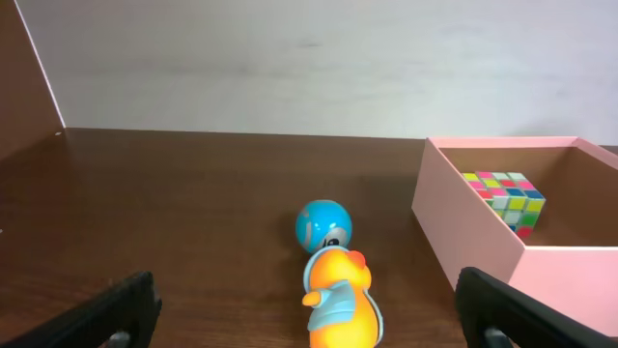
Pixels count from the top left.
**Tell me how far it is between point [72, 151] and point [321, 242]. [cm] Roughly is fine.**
53 centimeters

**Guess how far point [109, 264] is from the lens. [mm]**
331 millimeters

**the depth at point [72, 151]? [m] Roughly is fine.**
0.57 meters

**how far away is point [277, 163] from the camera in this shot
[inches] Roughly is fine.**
21 inches

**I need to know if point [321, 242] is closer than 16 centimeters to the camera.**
No

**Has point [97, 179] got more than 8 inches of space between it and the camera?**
Yes

